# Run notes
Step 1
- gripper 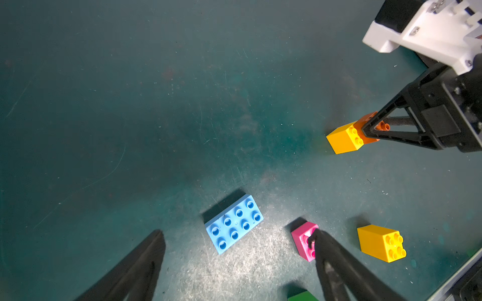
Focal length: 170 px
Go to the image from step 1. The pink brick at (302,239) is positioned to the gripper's right.
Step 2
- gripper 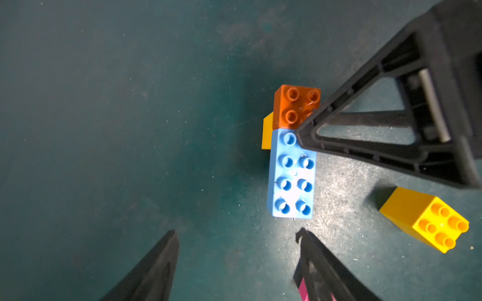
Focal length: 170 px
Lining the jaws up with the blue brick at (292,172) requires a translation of 40 mm right and 14 mm up.
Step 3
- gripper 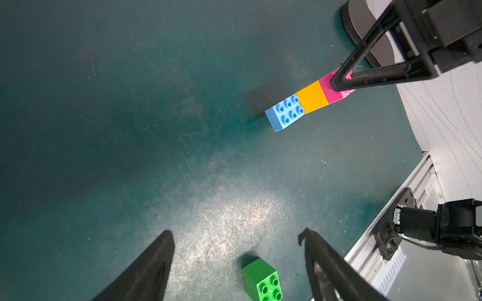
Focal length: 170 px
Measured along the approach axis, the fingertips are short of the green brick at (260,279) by 49 mm.
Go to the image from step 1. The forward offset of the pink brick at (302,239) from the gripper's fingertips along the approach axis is 77 mm.
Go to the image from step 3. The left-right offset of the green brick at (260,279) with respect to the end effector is 25 mm right.
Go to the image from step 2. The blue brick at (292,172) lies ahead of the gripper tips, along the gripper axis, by 43 mm.
